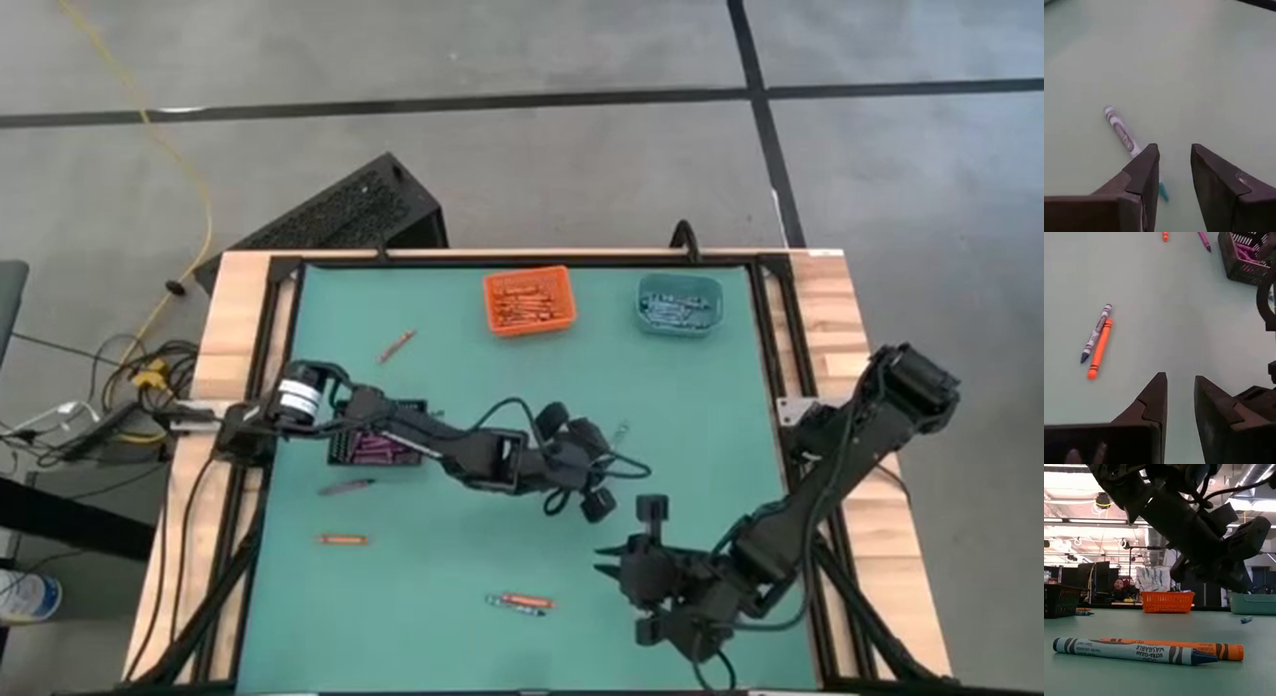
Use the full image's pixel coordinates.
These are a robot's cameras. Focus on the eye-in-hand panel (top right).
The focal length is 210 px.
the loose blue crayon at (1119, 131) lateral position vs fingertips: left by 0.04 m
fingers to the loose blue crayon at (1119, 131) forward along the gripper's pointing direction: 0.07 m
